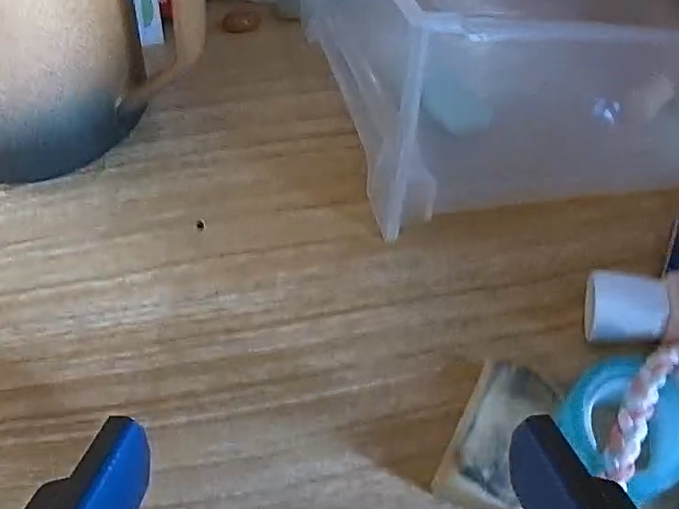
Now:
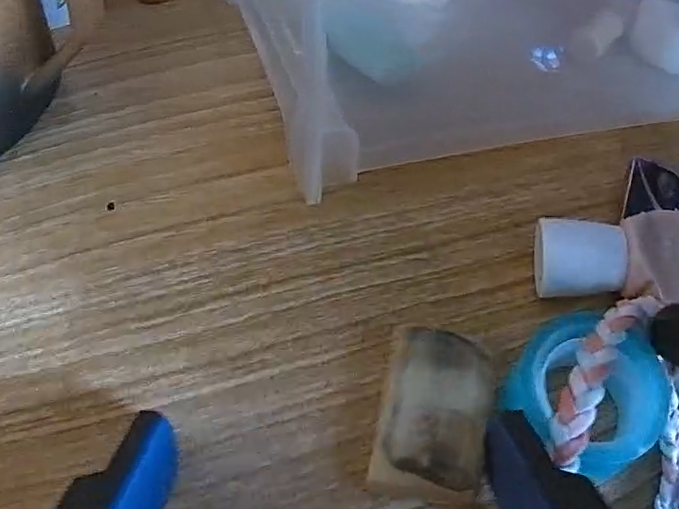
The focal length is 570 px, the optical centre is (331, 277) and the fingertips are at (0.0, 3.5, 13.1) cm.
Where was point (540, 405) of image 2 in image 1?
[587, 437]
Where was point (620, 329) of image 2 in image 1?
[660, 374]
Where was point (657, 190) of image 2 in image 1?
out of view
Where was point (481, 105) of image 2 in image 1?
[544, 160]
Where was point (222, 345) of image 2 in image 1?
[304, 361]
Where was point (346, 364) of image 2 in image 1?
[415, 387]
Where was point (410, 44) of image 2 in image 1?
[489, 103]
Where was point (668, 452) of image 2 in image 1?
out of view
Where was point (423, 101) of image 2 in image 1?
[493, 153]
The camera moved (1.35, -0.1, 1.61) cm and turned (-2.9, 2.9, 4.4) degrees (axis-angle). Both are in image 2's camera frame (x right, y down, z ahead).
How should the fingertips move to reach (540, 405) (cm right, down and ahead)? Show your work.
Same point in image 1: (587, 437)
Lens distortion: too large to triangulate
Estimated depth ≈ 11.4 cm
Right of the camera ≈ 4.5 cm
Down from the camera ≈ 2.7 cm
From the fingertips = (right, down, depth) - fingertips = (4.5, 2.7, 11.4) - (0.0, 3.5, 13.1) = (4.5, -0.8, -1.7) cm
Would the fingertips close on that exact spot? maybe
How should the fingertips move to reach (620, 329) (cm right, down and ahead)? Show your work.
Same point in image 1: (660, 374)
Lens distortion: too large to triangulate
Estimated depth ≈ 11.6 cm
Right of the camera ≈ 6.5 cm
Down from the camera ≈ 1.2 cm
From the fingertips = (right, down, depth) - fingertips = (6.5, 1.2, 11.6) - (0.0, 3.5, 13.1) = (6.5, -2.3, -1.5) cm
Would the fingertips close on that exact spot? no
